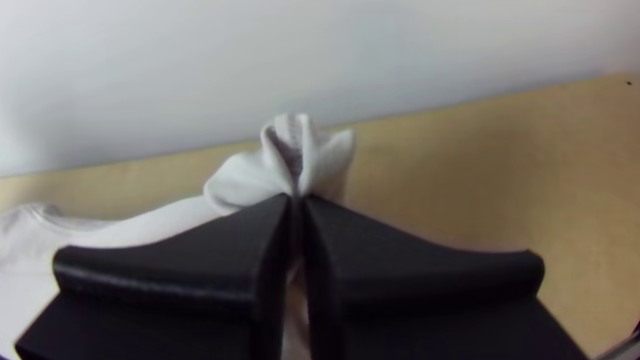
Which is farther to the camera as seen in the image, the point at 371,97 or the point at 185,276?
the point at 371,97

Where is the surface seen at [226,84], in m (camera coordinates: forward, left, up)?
(0.326, 0.094, 0.095)

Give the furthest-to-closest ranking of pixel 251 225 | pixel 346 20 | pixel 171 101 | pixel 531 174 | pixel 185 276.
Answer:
pixel 171 101, pixel 346 20, pixel 531 174, pixel 251 225, pixel 185 276

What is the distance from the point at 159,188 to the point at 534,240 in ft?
1.112

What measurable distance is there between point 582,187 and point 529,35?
0.171m

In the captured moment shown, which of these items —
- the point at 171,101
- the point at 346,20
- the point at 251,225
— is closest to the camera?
the point at 251,225

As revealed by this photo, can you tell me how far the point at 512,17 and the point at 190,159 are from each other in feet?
1.194

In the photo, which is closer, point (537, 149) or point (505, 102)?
point (537, 149)

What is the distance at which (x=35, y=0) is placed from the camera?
23.0 centimetres

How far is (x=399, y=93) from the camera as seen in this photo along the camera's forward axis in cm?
33.7

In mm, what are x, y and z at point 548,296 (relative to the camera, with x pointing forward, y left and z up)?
(175, -144, -82)

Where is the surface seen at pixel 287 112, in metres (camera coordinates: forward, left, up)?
(0.354, 0.034, 0.071)

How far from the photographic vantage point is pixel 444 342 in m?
0.038

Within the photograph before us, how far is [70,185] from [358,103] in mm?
387

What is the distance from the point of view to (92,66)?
0.301 metres

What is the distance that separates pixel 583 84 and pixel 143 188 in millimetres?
476

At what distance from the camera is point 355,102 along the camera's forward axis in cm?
34.5

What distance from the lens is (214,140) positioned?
384mm

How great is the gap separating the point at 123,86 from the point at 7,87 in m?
0.212

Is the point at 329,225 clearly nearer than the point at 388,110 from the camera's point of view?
Yes

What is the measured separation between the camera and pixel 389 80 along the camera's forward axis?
12.79 inches

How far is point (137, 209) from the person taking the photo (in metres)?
0.318

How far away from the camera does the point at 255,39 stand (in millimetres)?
288
